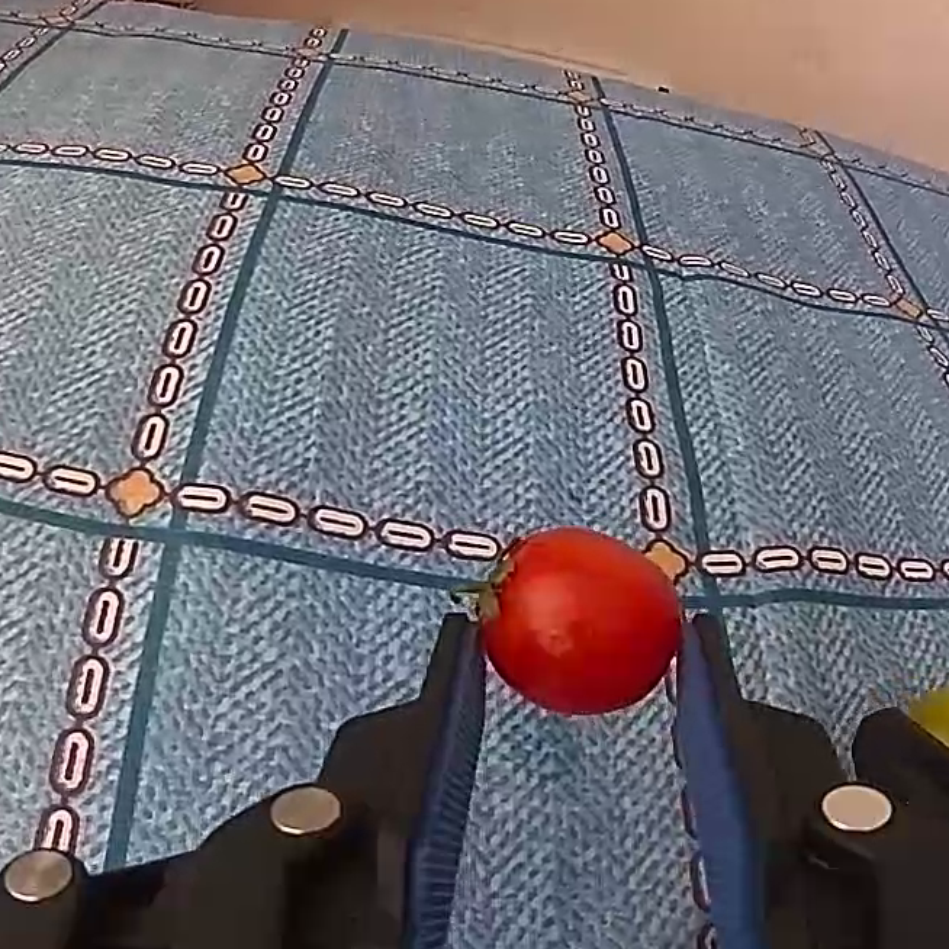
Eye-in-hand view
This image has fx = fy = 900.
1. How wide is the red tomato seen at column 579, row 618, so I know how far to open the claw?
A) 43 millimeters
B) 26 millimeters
B)
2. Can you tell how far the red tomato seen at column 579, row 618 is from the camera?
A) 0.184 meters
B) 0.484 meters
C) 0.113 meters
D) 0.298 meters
C)
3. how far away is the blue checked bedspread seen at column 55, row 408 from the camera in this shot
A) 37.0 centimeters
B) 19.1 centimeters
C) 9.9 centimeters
B)
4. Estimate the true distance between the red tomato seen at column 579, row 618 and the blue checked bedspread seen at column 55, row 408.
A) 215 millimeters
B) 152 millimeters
B)
